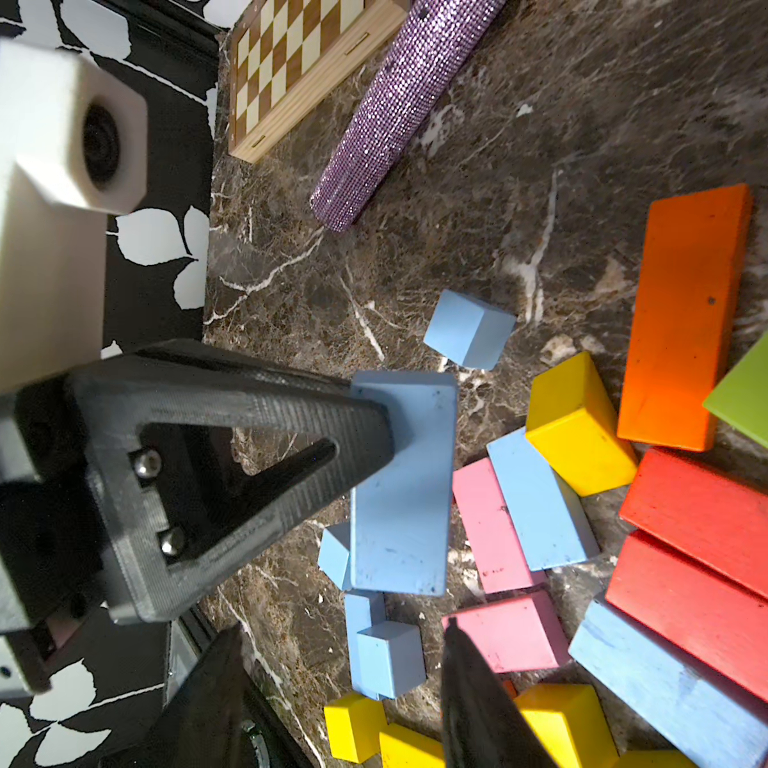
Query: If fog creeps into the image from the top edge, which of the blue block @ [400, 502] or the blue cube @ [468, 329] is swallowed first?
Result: the blue cube
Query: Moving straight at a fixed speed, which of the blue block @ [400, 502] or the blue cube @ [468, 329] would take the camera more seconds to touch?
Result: the blue cube
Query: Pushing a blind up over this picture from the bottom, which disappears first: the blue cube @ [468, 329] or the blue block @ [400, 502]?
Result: the blue block
